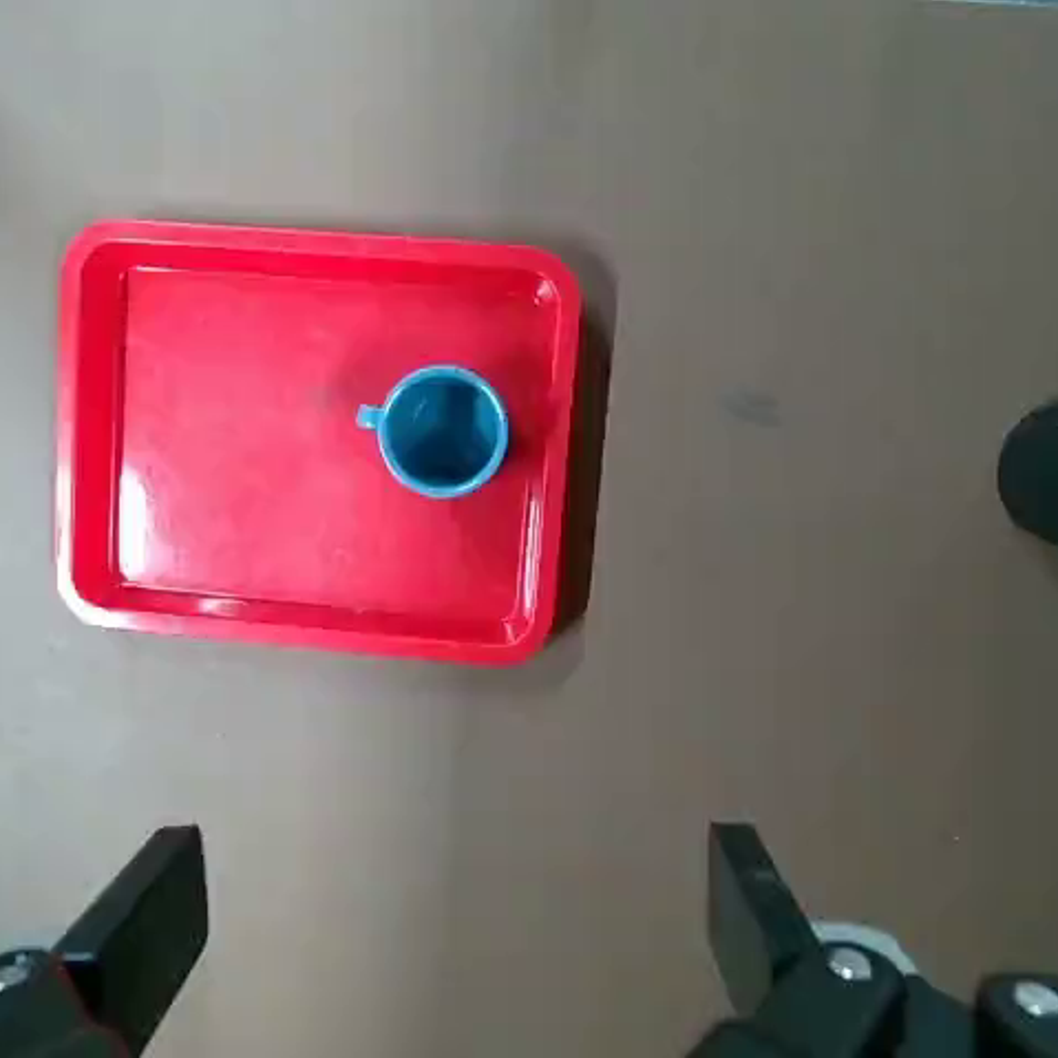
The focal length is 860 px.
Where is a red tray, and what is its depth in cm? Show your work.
Pixel: (230, 506)
Edges: (57, 418), (566, 460)
Size in pixels = √((566 - 57)² + (460 - 418)²) = 511 px
Actual size ≈ 33.2 cm
Distance from the camera = focal length · actual size / size in pixels = 860 · 33.2 / 511 = 55.9 cm
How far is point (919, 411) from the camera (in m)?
0.549
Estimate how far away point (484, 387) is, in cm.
49.6
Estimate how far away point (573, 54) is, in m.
0.538
